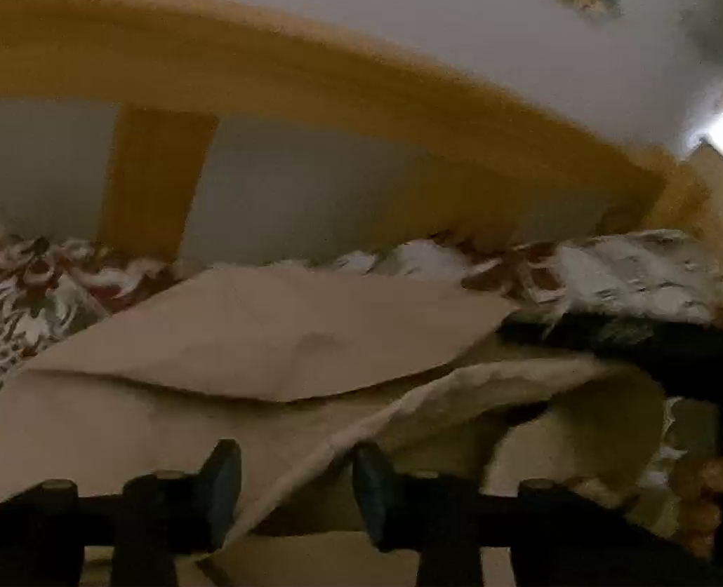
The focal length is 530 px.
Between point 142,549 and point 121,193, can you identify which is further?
point 121,193

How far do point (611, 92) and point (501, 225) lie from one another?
23.0 centimetres

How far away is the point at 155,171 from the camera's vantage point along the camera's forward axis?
0.247 m

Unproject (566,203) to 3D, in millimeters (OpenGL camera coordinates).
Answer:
(167, 74, -397)

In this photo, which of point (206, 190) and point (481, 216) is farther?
point (481, 216)

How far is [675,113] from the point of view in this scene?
1.718 ft

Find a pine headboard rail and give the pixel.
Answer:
(166, 50)

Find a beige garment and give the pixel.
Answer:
(264, 346)

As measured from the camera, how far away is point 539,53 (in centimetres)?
38.7

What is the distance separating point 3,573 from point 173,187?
0.230 metres

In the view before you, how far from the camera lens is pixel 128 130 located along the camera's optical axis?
0.228m

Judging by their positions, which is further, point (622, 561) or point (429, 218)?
point (429, 218)

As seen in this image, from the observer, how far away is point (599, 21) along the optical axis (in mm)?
388

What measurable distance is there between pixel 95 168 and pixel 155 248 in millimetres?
55

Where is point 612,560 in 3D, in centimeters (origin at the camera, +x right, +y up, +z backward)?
(3.9, -3.9, -6.4)

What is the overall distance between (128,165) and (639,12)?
46.9cm

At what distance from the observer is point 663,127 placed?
528 millimetres

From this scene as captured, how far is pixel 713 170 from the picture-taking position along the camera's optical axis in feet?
1.637

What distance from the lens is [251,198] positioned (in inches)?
11.62
